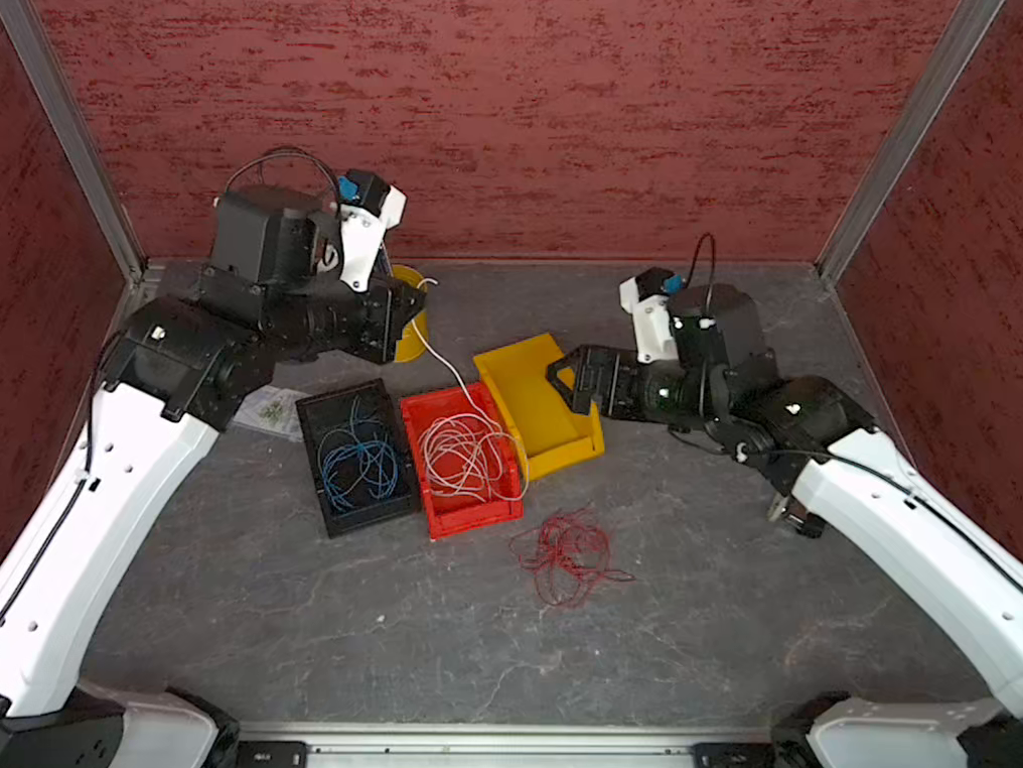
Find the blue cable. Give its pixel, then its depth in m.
(369, 469), 0.950 m
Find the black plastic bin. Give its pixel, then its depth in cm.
(359, 446), 97.7 cm
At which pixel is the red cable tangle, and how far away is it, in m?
(565, 555), 0.915 m
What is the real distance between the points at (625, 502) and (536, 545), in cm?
13.7
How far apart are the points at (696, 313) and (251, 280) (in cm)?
34.2
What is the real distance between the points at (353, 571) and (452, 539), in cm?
12.9
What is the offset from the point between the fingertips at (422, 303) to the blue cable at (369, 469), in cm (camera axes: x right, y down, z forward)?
-8.0, 20.5, 27.5
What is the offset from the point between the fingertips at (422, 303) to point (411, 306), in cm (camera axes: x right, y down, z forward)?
-1.0, 0.3, -0.9
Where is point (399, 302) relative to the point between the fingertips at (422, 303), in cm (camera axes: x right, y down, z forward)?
-1.4, 0.3, -10.1
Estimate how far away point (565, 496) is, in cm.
96.5
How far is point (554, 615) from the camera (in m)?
0.866
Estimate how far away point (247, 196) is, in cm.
48.5
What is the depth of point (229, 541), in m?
0.929
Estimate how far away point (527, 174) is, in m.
1.129
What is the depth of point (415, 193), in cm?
115.6
